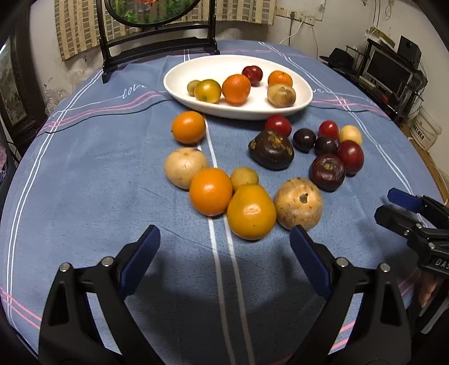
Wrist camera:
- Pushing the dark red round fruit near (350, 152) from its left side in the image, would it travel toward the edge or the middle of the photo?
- The edge
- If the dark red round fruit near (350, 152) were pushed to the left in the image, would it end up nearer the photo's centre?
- Yes
